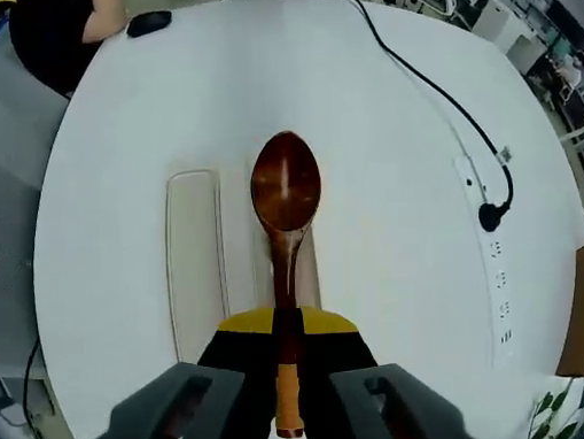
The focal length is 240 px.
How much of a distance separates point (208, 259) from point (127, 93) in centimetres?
27.1

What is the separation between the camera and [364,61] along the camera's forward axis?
0.986ft

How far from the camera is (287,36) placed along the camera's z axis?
12.05 inches

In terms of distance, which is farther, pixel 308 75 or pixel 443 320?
pixel 308 75

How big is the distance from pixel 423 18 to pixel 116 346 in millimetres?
866

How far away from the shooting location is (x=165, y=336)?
0.595ft

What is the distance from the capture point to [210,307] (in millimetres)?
193

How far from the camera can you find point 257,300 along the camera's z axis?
0.199 meters

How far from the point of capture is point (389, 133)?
0.262 metres

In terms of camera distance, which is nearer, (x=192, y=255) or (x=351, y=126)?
(x=192, y=255)

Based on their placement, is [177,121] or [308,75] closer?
[177,121]

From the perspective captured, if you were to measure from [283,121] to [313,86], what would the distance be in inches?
2.83

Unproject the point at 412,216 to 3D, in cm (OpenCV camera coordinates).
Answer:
(12.7, -0.1, 23.4)

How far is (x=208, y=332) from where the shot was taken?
18.7cm

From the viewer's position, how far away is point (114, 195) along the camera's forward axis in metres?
0.213

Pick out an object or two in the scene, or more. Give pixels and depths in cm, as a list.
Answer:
- wooden spoon (286,198): 13.2 cm
- cutlery case (302,267): 20.7 cm
- case lid (195,276): 19.9 cm
- white table (384,161): 25.0 cm

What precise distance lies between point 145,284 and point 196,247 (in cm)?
6.5

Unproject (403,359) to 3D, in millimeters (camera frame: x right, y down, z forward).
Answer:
(109, 139, 192)
